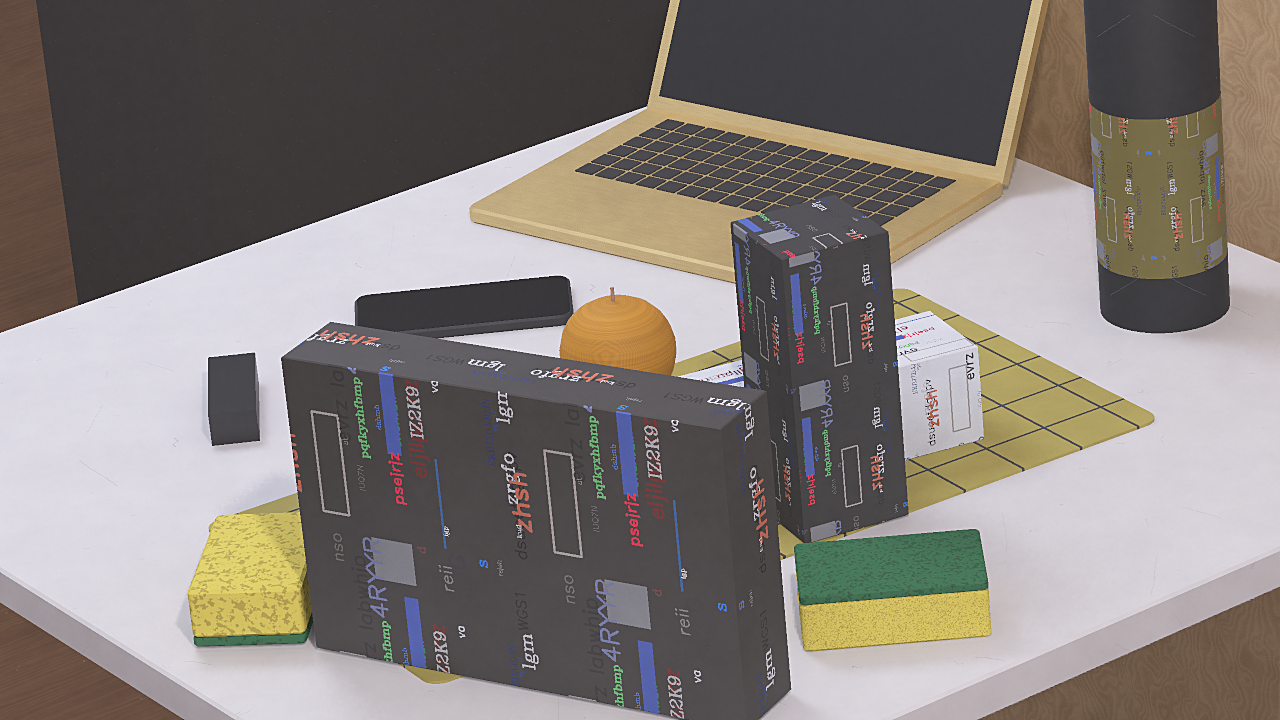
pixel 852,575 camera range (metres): 3.3
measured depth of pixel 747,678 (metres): 3.1
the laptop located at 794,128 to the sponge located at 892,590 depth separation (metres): 0.7
